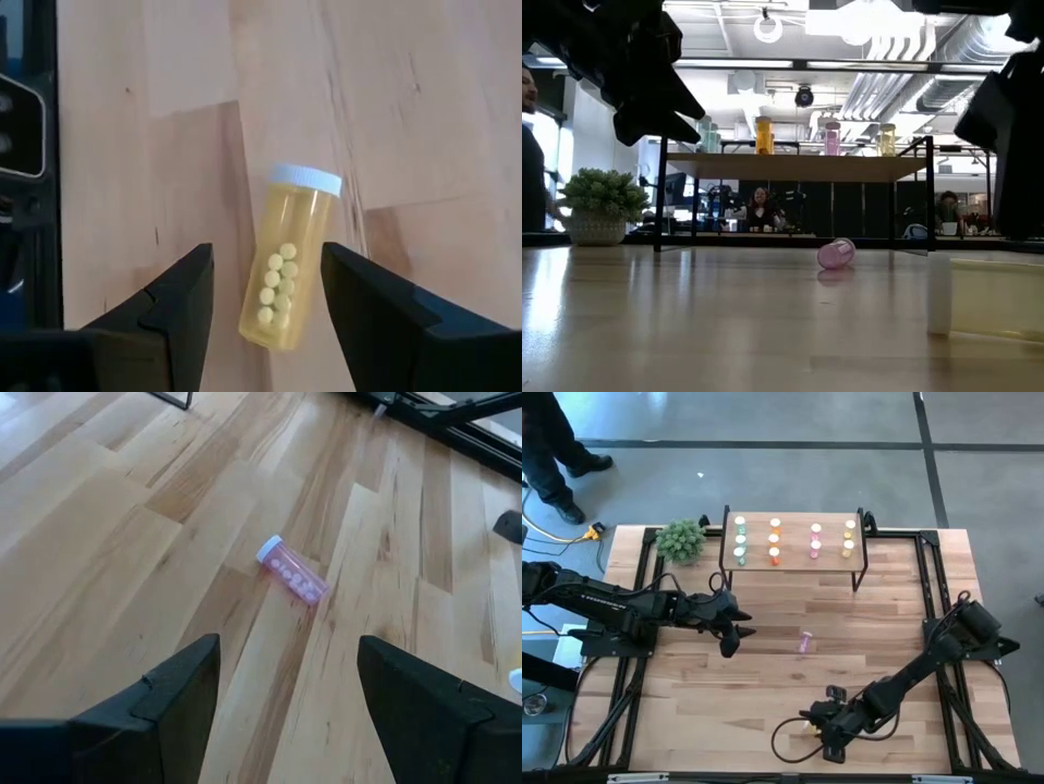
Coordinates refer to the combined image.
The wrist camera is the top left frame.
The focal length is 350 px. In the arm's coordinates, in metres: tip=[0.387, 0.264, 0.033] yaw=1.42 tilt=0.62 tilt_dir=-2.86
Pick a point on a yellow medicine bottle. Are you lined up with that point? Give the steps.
Yellow medicine bottle: pixel (286, 271)
Where the gripper would land, going straight down: (288, 257)
Gap right in the image ≈ -0.001 m
Gap up in the image ≈ -0.005 m
Image right, in the arm's axes = (cos(yaw), sin(yaw)) = (cos(1.42), sin(1.42)) = (0.150, 0.989)
Image up, in the arm's axes = (-sin(yaw), cos(yaw)) = (-0.989, 0.150)
Move = gap right × image right + gap up × image up = -0.001 × (0.150, 0.989) + (-0.005) × (-0.989, 0.150) = (0.005, -0.002) m
Goal = tip + move = (0.387, 0.264) + (0.005, -0.002) = (0.392, 0.262) m
Distance to move = √(0.005² + (-0.002)²) = 0.005 m
Lined up (within 0.02 m)? 0.005 < 0.02, so yes
